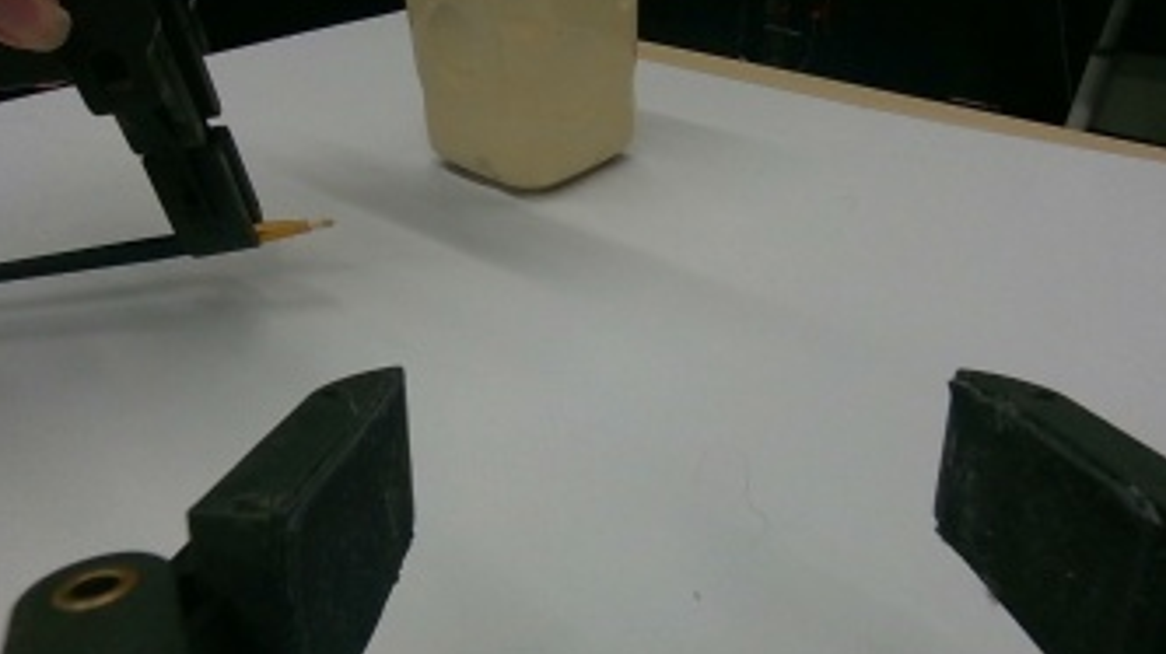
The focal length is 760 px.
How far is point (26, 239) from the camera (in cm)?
31.4
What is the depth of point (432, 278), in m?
0.29
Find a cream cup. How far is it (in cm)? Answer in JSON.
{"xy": [523, 54], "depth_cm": 29.7}
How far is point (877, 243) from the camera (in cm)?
30.3
